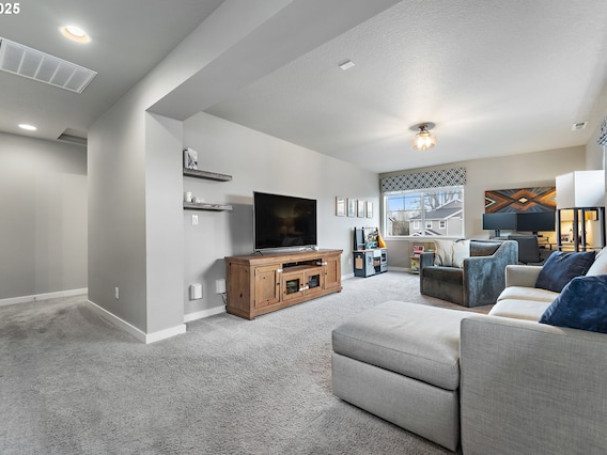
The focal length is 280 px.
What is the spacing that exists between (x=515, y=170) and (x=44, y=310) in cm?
794

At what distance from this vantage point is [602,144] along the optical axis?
3.23 m

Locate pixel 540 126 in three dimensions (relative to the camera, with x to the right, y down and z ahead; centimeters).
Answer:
(333, -142, 382)

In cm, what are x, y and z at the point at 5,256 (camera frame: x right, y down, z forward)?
(-412, 41, 404)

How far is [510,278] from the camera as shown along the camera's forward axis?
110 inches

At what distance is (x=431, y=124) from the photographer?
3.78 meters

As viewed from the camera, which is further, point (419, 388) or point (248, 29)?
point (248, 29)

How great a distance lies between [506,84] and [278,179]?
3.02 meters

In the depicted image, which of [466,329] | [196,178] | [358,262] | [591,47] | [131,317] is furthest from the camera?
[358,262]

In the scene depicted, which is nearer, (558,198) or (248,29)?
(248,29)

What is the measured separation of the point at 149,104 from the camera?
8.43ft

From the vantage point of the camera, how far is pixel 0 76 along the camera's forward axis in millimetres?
2548

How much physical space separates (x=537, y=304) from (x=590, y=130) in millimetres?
3855

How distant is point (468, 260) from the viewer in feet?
11.8

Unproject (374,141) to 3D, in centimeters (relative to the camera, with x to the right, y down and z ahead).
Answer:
(119, -143, 462)

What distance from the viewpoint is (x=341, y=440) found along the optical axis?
132cm

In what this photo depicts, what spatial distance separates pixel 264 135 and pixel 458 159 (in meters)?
4.13

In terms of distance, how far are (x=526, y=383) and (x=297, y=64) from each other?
2626 millimetres

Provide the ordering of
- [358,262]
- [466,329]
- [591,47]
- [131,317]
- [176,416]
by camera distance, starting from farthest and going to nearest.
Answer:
[358,262] → [131,317] → [591,47] → [176,416] → [466,329]

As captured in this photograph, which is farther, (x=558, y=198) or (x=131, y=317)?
(x=558, y=198)

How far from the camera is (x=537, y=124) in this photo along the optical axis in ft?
12.3

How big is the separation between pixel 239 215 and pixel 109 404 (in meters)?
2.47

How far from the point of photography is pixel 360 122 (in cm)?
379
